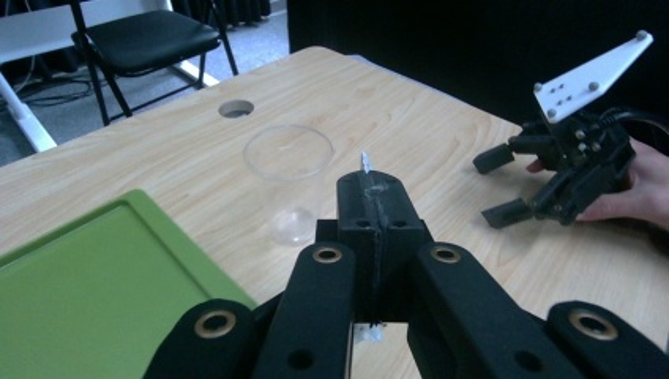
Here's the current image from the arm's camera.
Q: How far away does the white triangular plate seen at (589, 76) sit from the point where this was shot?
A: Approximately 275 millimeters.
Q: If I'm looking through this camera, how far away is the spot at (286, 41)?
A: Looks like 2094 millimeters.
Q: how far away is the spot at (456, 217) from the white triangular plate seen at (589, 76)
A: That's roughly 164 millimeters.
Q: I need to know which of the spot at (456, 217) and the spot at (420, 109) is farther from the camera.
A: Probably the spot at (420, 109).
